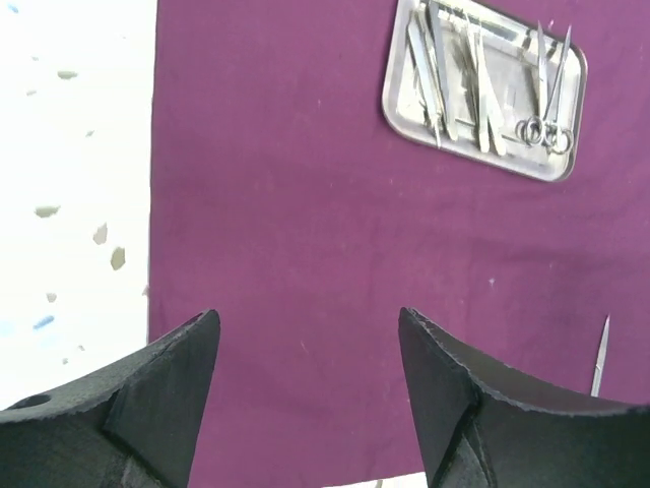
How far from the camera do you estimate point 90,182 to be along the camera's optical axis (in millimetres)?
306

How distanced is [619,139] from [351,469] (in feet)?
1.601

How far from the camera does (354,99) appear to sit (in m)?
0.374

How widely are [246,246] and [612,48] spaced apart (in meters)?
0.500

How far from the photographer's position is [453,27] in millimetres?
406

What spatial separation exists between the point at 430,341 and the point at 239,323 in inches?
10.24

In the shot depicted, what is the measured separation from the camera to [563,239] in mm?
450

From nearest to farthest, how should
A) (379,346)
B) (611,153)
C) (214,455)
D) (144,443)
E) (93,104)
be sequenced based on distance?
(144,443) < (93,104) < (214,455) < (379,346) < (611,153)

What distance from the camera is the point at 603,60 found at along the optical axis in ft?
1.550

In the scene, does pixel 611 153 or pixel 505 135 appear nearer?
pixel 505 135

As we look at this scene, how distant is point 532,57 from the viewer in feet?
1.439

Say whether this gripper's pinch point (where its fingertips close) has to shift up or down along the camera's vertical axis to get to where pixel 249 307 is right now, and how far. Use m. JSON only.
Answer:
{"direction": "down", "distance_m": 0.028}

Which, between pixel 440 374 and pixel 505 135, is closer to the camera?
pixel 440 374

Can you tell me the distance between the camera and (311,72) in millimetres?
361

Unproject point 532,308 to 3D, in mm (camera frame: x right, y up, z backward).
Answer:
(224, -68, -438)

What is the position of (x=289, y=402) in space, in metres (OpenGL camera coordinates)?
(-0.037, -0.139, -0.354)

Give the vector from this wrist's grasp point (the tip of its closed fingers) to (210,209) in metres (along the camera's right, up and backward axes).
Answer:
(-0.094, 0.056, -0.185)

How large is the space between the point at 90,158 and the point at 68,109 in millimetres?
40

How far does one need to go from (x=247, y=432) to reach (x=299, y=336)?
0.094m

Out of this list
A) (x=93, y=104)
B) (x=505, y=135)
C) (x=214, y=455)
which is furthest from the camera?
(x=505, y=135)

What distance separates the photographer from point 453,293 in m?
0.407

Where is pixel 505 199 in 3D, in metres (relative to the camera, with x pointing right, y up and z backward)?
(0.187, 0.051, -0.425)

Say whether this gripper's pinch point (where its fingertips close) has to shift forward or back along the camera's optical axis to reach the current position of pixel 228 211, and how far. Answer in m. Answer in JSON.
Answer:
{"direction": "forward", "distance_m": 0.190}

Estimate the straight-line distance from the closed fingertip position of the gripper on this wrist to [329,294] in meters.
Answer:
0.219

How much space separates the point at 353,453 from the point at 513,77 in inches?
16.72

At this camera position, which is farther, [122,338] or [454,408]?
[122,338]

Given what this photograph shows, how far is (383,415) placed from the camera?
382 mm
